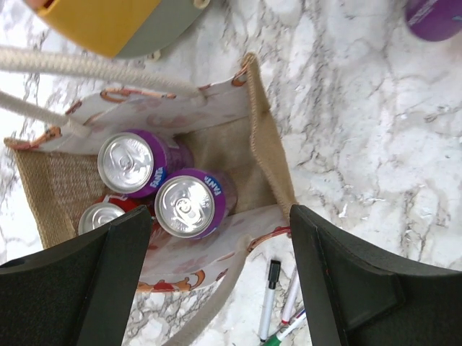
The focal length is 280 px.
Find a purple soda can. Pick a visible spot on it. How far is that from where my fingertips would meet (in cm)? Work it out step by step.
Where the fingertips would meet: pixel (219, 212), depth: about 14.9 cm
Purple soda can: pixel (195, 200), depth: about 24.5 cm
Forward = object depth - fingertip depth = 24.5 - 14.9 = 9.6 cm
Right of the fingertips: about -2.6 cm
Down from the fingertips: about 0.2 cm
Total distance = sqrt(forward^2 + right^2 + down^2) = sqrt(9.6^2 + (-2.6)^2 + 0.2^2) = 9.9 cm
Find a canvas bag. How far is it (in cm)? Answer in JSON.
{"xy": [224, 120], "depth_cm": 33.7}
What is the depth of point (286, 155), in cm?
34.4
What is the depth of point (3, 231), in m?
0.406
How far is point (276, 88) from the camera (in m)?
0.343
